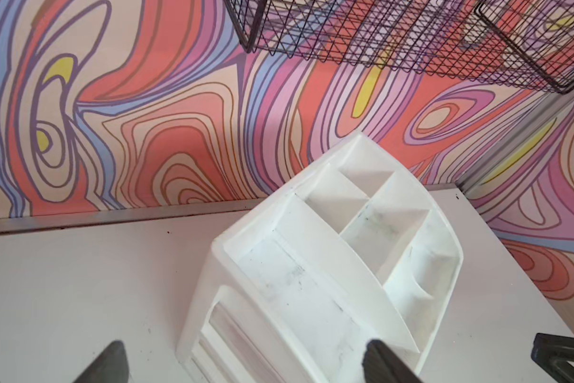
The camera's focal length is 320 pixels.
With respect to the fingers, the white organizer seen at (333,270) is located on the right.
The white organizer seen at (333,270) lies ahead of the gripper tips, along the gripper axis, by 15.9 centimetres.
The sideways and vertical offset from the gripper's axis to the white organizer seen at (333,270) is 8.0 centimetres to the right and 11.0 centimetres down.
